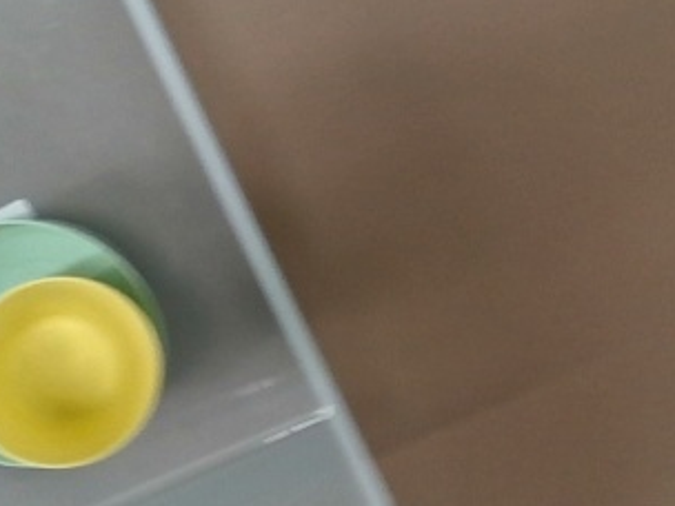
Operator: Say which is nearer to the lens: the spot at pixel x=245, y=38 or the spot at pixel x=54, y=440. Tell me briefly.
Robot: The nearer one is the spot at pixel x=54, y=440.
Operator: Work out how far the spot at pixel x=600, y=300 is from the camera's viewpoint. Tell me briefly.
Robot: Its depth is about 46.2 centimetres.
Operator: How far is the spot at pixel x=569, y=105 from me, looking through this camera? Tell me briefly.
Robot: It's roughly 42.8 centimetres from the lens.
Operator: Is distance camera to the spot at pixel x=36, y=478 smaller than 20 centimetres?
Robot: No
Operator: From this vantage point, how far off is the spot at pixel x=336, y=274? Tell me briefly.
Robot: Around 44.1 centimetres.
